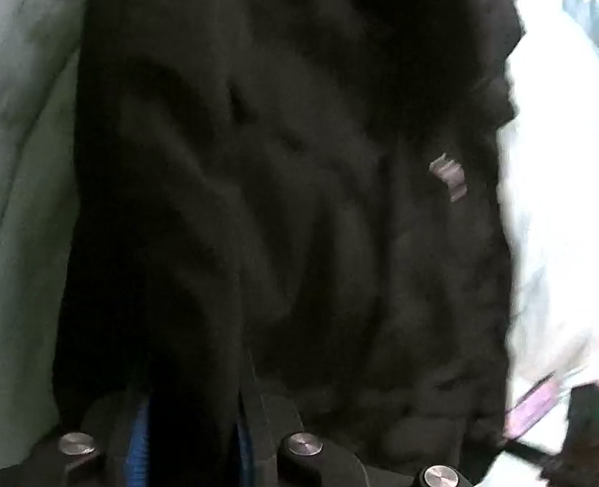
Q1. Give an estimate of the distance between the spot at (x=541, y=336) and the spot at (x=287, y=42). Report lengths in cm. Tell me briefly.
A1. The estimated distance from the spot at (x=287, y=42) to the spot at (x=541, y=336) is 70.5 centimetres.

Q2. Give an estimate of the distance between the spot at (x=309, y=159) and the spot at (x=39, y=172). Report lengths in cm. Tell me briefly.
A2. The estimated distance from the spot at (x=39, y=172) to the spot at (x=309, y=159) is 13.7 centimetres.

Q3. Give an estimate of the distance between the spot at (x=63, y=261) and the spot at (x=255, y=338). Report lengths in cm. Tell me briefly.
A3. The estimated distance from the spot at (x=255, y=338) to the spot at (x=63, y=261) is 9.7 centimetres.

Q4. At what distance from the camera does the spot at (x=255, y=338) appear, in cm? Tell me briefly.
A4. In this image, the depth of the spot at (x=255, y=338) is roughly 20.5 centimetres.

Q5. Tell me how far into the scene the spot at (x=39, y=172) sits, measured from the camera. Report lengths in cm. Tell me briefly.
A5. Seen from the camera, the spot at (x=39, y=172) lies at a depth of 13.3 centimetres.

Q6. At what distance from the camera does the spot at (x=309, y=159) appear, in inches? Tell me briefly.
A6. The spot at (x=309, y=159) has a depth from the camera of 9.1 inches.

